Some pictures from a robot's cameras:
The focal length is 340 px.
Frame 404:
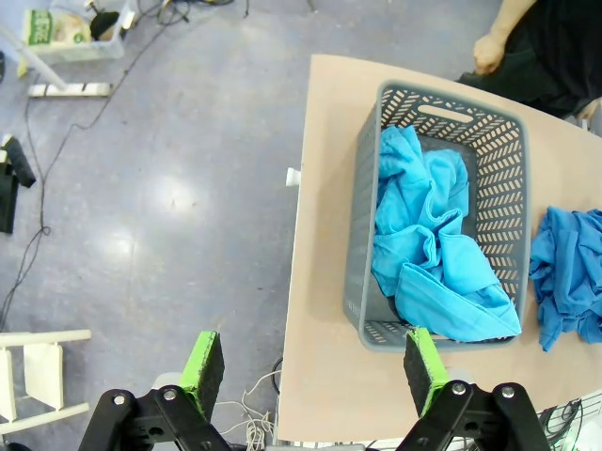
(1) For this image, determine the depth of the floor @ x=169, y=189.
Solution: 1.29 meters
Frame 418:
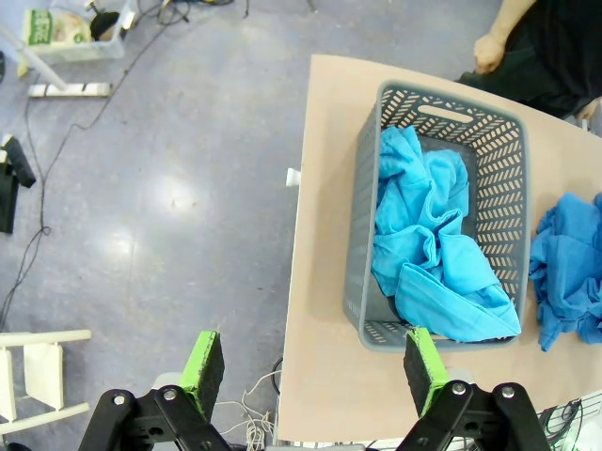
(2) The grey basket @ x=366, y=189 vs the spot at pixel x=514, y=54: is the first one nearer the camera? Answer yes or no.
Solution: yes
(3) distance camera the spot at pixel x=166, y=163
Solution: 1.30 meters
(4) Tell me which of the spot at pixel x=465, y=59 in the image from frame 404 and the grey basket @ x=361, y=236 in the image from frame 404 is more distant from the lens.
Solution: the spot at pixel x=465, y=59 in the image from frame 404
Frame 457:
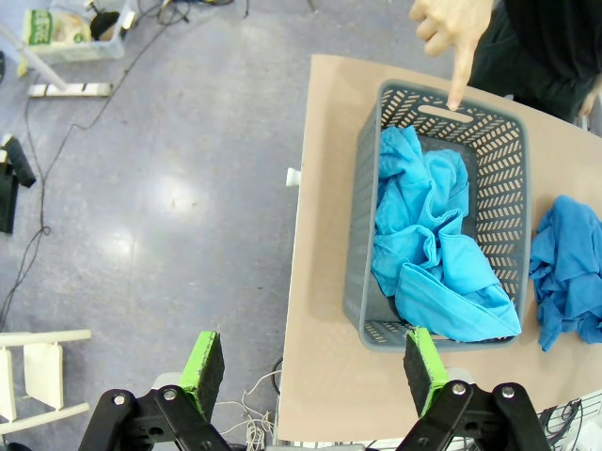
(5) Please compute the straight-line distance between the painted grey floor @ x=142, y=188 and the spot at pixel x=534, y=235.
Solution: 1.33 meters
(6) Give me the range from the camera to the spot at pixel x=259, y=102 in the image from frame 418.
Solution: 1.35 meters
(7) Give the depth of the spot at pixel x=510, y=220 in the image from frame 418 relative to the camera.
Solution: 0.40 meters
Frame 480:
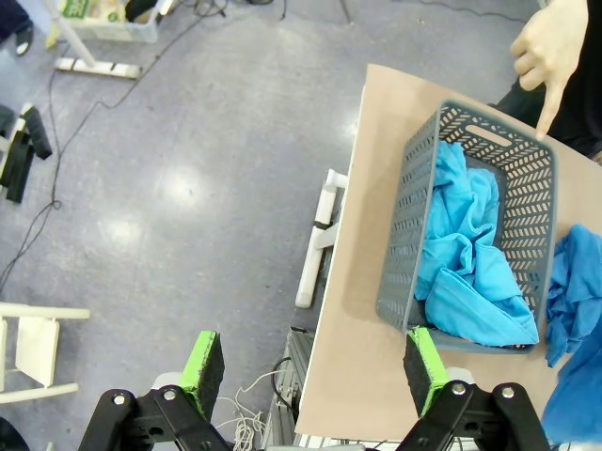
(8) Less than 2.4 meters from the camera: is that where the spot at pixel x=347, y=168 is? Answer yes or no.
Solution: yes
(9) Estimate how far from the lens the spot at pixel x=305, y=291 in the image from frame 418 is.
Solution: 0.46 meters
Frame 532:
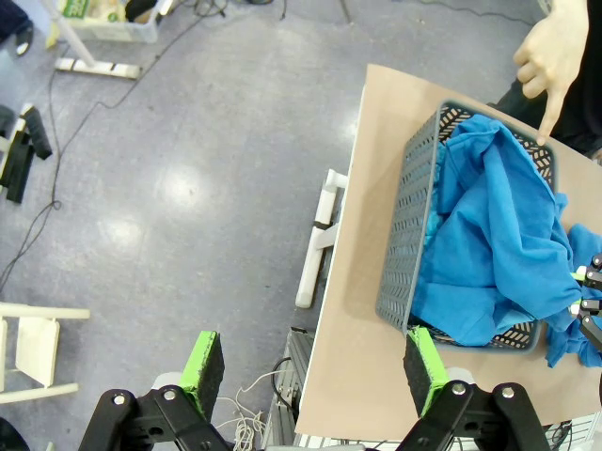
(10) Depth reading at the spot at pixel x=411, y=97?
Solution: 0.51 meters
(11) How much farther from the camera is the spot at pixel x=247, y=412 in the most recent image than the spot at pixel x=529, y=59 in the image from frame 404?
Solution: 0.65 meters
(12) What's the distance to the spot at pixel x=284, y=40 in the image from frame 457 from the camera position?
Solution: 1.38 meters
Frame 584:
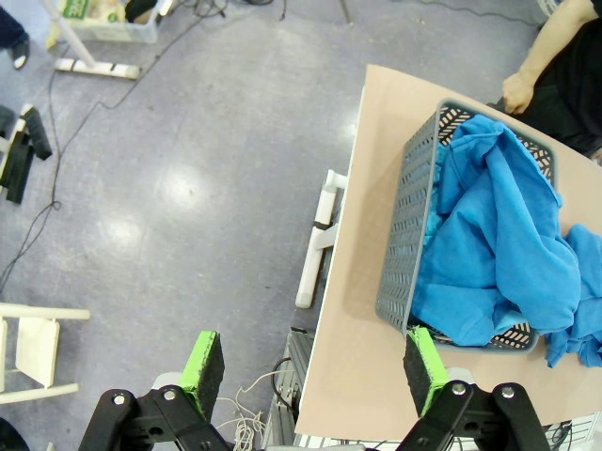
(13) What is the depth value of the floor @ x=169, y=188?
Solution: 1.30 meters
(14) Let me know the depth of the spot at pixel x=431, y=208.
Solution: 0.42 meters
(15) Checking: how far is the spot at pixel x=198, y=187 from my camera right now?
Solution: 1.31 meters
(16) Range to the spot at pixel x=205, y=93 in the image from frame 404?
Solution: 1.33 meters
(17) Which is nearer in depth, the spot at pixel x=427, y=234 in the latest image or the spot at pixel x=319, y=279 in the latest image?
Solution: the spot at pixel x=427, y=234 in the latest image
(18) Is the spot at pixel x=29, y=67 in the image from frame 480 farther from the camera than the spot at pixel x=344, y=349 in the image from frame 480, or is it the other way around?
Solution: the spot at pixel x=29, y=67 in the image from frame 480
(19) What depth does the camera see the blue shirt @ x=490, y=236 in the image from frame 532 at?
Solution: 0.35 meters
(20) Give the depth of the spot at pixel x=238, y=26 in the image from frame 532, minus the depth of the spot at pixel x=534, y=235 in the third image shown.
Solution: 0.89 meters
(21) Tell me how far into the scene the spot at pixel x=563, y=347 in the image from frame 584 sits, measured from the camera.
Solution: 0.45 meters
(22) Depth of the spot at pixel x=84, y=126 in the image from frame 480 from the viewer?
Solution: 1.28 meters
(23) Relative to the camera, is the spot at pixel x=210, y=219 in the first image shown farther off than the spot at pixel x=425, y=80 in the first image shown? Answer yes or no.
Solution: yes
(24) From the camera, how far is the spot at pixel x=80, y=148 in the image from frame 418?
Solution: 1.27 meters
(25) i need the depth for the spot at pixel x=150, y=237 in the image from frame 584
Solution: 1.27 meters
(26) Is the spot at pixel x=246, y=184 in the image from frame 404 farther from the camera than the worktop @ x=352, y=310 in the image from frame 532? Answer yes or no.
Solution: yes
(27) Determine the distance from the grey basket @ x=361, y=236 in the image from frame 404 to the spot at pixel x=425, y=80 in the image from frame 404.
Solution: 0.30 meters
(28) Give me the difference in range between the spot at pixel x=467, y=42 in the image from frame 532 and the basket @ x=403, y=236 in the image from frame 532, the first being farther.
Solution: 1.13 meters
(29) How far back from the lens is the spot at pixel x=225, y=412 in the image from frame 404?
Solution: 1.24 meters
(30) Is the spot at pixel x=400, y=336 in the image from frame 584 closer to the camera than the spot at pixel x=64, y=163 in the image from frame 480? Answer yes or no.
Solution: yes
